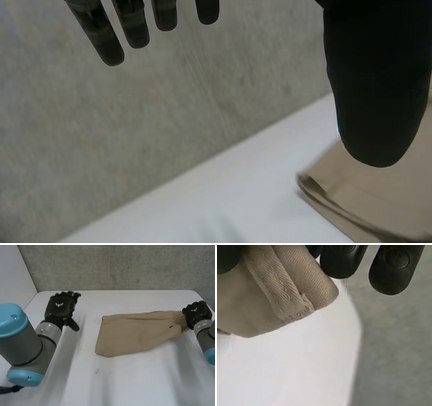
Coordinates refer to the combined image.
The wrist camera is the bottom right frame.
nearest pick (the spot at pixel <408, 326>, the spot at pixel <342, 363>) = spot at pixel <342, 363>
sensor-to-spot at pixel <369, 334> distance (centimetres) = 70.8
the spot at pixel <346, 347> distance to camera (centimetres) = 55.1
